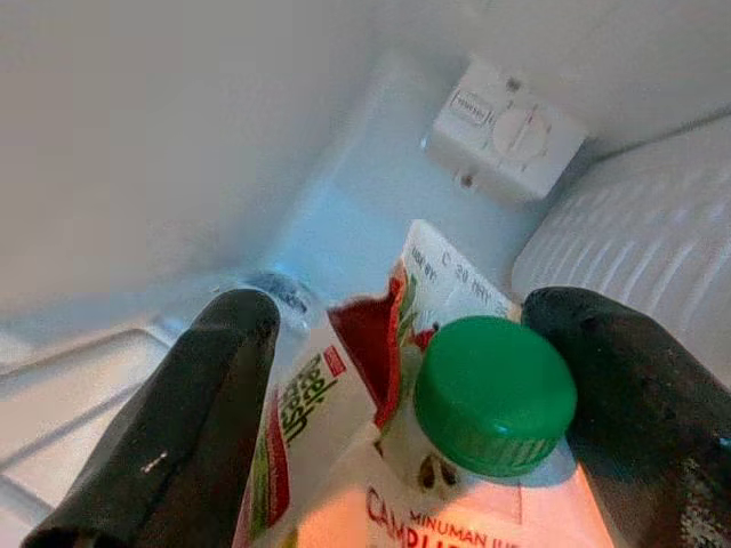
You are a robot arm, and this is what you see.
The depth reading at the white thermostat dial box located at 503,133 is 26 centimeters.
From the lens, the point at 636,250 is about 16 centimeters away.
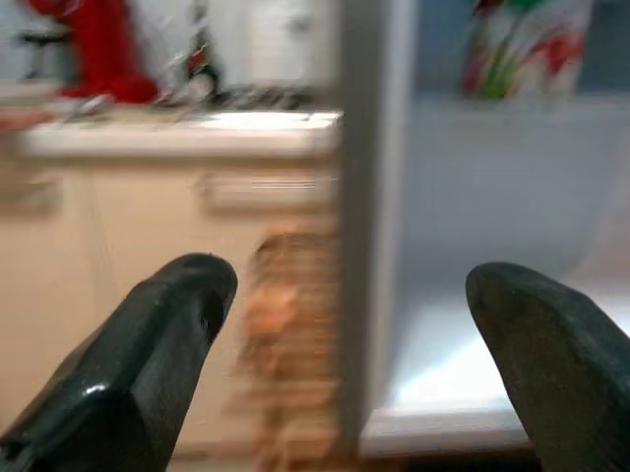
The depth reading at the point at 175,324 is 7 centimeters.
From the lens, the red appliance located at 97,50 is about 82 centimeters away.
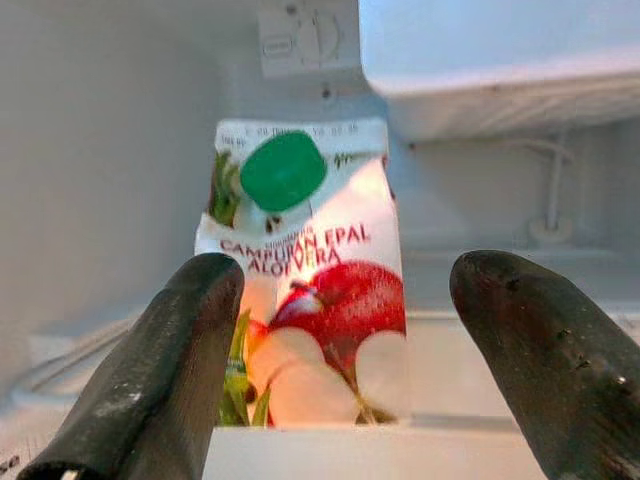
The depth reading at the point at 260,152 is 15 centimeters.
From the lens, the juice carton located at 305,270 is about 12 centimeters away.
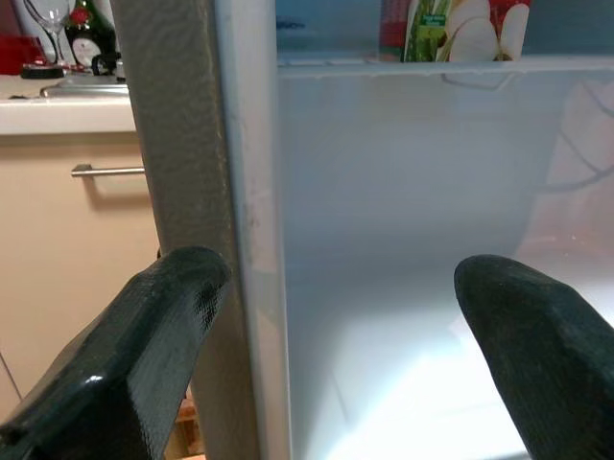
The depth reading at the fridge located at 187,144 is 11 centimeters.
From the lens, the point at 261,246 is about 13 centimeters away.
